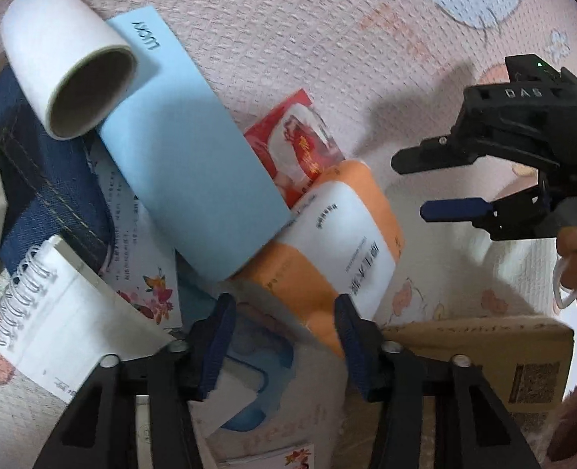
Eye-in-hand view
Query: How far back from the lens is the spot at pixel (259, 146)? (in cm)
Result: 17.1 centimeters
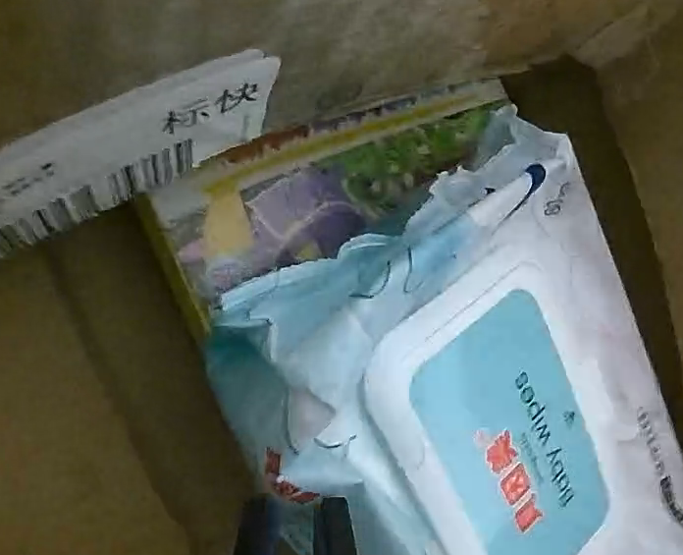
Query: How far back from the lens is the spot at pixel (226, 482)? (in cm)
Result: 16.0 centimeters
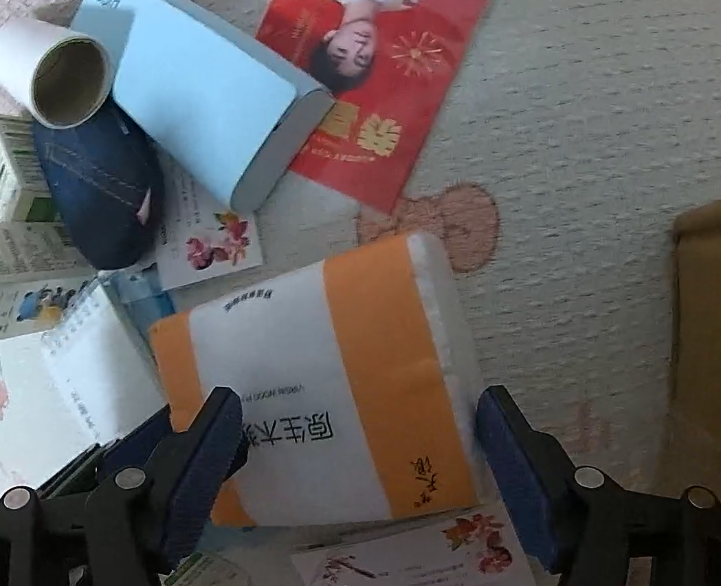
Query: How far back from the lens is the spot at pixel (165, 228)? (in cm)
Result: 18.0 centimeters
